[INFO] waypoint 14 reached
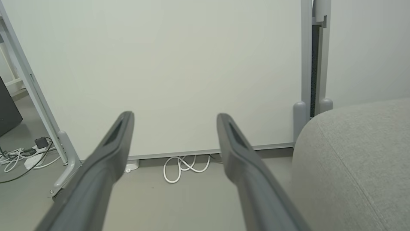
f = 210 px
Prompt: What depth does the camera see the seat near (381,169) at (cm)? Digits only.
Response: 30.8

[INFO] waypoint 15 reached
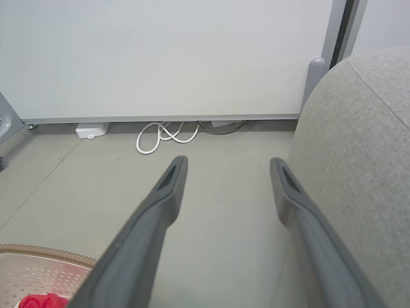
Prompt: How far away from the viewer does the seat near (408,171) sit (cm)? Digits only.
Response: 11.5

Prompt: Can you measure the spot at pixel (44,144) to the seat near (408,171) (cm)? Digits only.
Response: 95.0

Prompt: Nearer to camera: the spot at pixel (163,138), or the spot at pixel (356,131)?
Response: spot at pixel (356,131)

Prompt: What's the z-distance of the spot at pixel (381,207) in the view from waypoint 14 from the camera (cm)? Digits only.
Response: 26.9

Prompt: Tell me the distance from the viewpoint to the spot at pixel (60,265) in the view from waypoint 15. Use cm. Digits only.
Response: 30.1

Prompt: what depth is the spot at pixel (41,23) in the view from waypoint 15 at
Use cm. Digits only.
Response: 53.7

